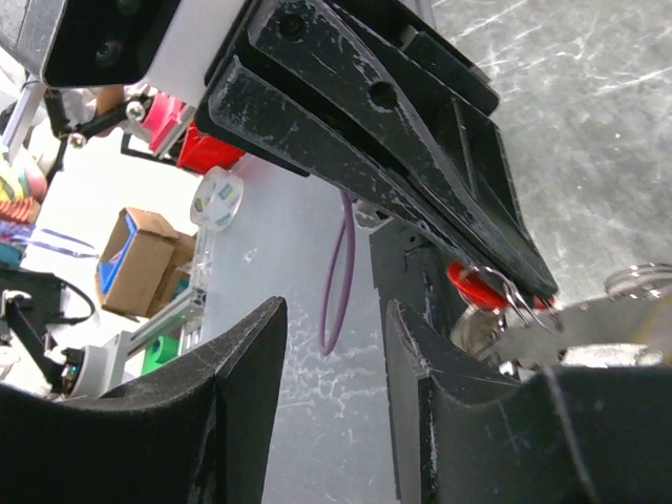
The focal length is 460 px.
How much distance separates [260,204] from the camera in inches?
28.82

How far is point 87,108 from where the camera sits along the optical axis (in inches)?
48.02

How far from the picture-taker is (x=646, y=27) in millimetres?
333

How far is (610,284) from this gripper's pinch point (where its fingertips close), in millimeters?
220

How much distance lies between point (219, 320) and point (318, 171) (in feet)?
1.908

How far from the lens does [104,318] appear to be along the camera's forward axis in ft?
7.826

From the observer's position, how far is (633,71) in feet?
1.076

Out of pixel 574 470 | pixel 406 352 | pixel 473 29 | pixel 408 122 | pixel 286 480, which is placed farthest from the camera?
pixel 473 29

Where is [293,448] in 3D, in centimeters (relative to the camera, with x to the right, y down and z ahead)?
(-4.3, 19.9, 46.3)

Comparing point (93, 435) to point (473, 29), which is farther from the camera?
point (473, 29)

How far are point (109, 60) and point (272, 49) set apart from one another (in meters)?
0.050

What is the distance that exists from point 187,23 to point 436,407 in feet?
0.463

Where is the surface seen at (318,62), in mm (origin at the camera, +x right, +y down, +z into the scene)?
(-5, -57, 136)

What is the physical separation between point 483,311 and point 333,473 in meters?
0.315

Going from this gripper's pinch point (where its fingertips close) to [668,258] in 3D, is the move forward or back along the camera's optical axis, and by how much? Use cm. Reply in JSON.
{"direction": "forward", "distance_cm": 11.9}

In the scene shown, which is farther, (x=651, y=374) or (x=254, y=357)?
(x=254, y=357)

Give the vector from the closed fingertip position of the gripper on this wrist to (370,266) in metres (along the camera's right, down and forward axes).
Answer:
(0.035, -0.003, 0.324)

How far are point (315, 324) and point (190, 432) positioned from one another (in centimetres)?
44.7

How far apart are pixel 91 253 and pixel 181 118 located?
1669 mm

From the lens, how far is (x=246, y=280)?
0.677 meters

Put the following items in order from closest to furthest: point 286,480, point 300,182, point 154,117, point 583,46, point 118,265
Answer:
point 583,46 → point 286,480 → point 300,182 → point 118,265 → point 154,117

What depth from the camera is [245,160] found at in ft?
2.806

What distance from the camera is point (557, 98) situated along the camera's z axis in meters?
0.373

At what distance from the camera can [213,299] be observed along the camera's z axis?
2.429 ft

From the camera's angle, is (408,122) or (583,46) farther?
(583,46)

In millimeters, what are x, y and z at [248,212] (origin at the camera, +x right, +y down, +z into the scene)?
(-144, -65, 760)

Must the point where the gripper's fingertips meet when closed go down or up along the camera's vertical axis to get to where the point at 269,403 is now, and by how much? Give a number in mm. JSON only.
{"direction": "down", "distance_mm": 22}
